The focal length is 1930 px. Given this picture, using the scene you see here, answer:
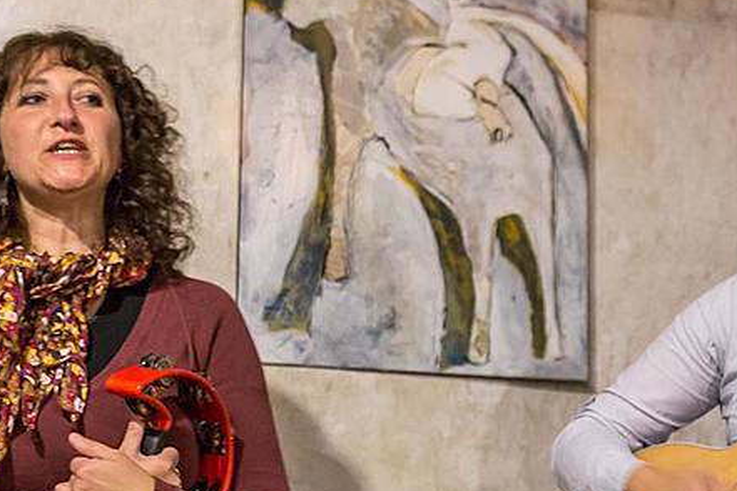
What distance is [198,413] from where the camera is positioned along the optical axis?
3.00 meters

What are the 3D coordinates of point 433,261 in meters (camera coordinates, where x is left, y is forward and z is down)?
(-0.14, 4.07, 0.03)

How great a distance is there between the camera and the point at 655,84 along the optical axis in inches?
173

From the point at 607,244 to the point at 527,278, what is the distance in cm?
24

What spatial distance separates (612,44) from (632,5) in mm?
112

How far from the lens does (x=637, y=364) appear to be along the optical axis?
3.18m

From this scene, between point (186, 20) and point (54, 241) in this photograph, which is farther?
point (186, 20)

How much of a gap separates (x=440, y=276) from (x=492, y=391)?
27cm

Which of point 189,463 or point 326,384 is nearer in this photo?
point 189,463

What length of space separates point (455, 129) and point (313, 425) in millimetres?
717

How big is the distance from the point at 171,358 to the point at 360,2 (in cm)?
129

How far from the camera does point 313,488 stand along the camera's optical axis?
3.92 meters

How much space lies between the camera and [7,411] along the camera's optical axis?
2942 mm

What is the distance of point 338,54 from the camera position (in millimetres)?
4069

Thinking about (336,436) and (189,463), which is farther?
(336,436)

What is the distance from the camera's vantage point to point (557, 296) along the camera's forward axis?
4.17 metres

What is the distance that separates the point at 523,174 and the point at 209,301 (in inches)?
47.7

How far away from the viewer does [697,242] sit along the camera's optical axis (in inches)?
173

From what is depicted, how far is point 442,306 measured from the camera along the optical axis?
160 inches

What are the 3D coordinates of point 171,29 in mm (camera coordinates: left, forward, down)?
(397, 3950, -436)

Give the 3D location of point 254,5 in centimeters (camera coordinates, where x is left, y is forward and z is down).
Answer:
(23, 401, -49)
